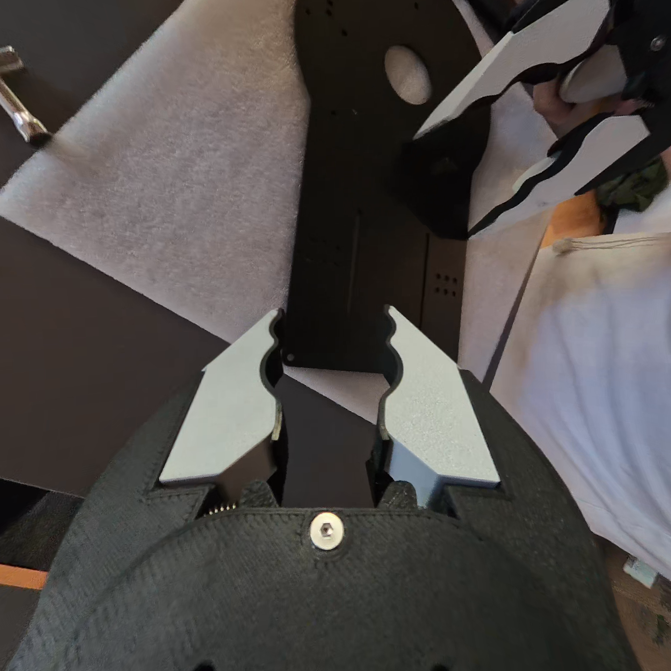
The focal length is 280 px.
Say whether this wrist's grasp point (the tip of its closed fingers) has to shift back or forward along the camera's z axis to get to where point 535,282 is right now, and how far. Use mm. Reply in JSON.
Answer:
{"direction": "forward", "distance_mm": 149}

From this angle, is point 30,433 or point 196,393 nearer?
point 196,393

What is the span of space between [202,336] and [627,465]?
320 millimetres

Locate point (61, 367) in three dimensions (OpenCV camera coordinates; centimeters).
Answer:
(-11.6, 1.4, 12.0)

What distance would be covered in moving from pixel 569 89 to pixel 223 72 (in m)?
0.21

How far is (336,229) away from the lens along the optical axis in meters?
0.17

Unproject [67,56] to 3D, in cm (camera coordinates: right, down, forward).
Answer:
(-11.6, -12.1, 12.2)

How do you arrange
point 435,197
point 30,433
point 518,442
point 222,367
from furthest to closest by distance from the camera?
1. point 435,197
2. point 30,433
3. point 222,367
4. point 518,442

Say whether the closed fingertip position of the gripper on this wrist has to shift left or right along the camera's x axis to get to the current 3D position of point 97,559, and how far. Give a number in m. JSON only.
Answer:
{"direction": "left", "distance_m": 0.042}

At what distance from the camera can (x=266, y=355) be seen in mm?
100

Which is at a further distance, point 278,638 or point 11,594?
point 11,594

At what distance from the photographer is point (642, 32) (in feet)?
0.46

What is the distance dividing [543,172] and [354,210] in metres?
0.13

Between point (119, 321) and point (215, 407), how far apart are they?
0.08 meters

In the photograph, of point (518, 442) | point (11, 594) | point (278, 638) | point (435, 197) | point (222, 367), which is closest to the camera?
point (278, 638)

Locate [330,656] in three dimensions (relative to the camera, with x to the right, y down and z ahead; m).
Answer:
(-0.001, 0.043, 0.038)

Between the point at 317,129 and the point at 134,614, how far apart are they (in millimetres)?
204

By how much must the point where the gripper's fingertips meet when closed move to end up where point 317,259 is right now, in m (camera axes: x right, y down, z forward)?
(-0.010, -0.030, 0.011)

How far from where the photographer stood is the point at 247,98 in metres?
0.15

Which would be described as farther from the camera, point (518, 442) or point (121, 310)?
point (121, 310)

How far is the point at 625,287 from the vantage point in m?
0.24

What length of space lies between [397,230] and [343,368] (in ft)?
0.32

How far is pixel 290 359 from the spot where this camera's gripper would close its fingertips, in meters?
0.04

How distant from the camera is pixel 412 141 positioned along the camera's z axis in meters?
0.19

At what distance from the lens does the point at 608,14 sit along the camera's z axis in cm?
14.2

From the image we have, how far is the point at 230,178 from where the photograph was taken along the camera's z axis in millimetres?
146

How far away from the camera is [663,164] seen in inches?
78.61
